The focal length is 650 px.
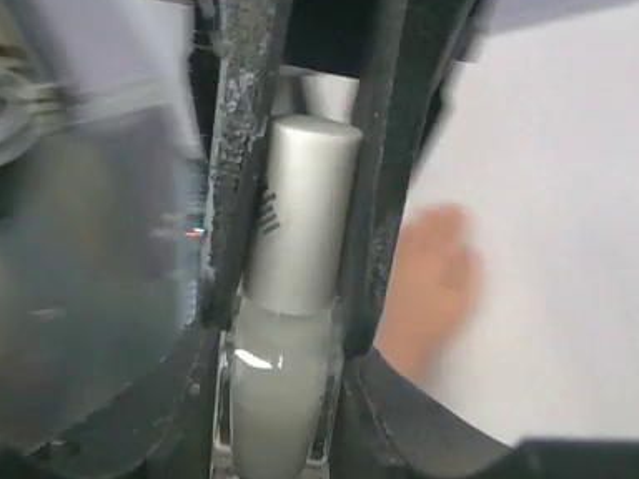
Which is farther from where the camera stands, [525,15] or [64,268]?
[525,15]

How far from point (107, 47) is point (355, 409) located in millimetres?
833

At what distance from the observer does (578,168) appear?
2.187 ft

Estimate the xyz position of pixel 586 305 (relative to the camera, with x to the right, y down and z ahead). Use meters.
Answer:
(0.230, 0.057, 0.572)

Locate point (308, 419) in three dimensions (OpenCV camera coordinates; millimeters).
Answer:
(-2, 28, 102)

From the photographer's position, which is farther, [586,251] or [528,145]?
[528,145]

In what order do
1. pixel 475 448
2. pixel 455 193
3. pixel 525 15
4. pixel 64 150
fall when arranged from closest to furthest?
pixel 475 448
pixel 455 193
pixel 64 150
pixel 525 15

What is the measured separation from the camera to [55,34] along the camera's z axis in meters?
0.803

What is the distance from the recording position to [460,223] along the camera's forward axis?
2.103 feet

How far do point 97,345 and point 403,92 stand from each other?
575 millimetres

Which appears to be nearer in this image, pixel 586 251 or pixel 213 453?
pixel 213 453

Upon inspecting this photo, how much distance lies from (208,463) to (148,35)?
0.457 metres

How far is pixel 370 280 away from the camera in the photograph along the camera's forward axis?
105 mm

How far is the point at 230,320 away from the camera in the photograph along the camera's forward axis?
4.20 inches

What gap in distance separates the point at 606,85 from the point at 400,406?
2.413ft

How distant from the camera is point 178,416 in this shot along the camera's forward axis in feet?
0.284

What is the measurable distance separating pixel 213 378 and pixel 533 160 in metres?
0.630

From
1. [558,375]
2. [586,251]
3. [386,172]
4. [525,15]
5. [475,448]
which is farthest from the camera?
[525,15]

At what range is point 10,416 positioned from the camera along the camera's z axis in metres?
0.588

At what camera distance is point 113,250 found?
2.283ft

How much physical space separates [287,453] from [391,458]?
0.115ft

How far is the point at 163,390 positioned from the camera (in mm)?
97

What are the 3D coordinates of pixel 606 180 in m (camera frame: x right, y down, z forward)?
(0.281, -0.058, 0.652)
